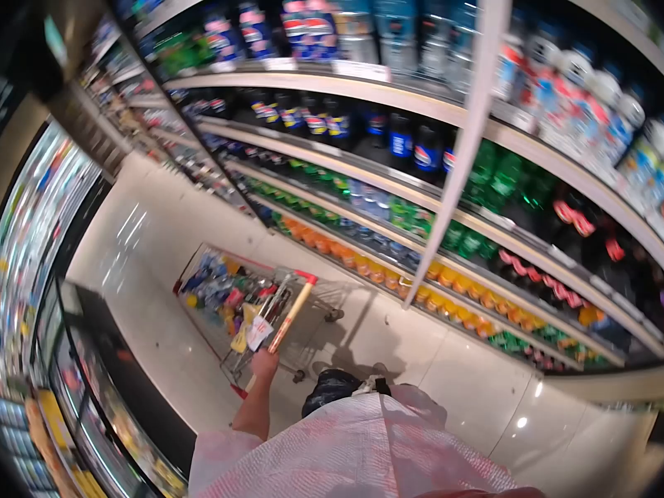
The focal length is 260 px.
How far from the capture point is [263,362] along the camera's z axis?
71.3cm

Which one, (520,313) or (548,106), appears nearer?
(548,106)

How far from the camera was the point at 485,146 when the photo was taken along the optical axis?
1.440ft

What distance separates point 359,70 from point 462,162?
0.26 m

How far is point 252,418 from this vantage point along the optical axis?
0.45m

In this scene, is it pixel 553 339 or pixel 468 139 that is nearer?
pixel 468 139

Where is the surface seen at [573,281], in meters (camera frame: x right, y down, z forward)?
(0.735, 0.099, 0.507)

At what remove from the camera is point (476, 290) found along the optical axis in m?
1.04

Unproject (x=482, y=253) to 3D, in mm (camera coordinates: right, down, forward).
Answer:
(539, 16, 803)

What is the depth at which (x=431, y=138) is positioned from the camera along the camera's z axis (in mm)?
502

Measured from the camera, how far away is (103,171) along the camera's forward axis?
3.42 metres

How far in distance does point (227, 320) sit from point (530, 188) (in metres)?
1.45

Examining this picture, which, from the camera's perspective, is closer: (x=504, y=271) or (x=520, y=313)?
(x=504, y=271)

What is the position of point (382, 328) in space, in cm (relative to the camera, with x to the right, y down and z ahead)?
(33.8, 53.5, 164.7)

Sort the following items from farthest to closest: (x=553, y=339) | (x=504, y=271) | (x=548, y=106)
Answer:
(x=553, y=339) > (x=504, y=271) > (x=548, y=106)

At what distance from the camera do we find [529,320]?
869mm

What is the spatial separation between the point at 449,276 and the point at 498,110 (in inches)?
34.72

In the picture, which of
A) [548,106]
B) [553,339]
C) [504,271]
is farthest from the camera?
[553,339]

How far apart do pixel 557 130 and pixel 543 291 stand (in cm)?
64.2

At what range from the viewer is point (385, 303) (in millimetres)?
1716

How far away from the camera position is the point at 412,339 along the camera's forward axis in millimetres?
1618

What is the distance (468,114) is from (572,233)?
0.46 metres

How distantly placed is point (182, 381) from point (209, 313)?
3.405 feet
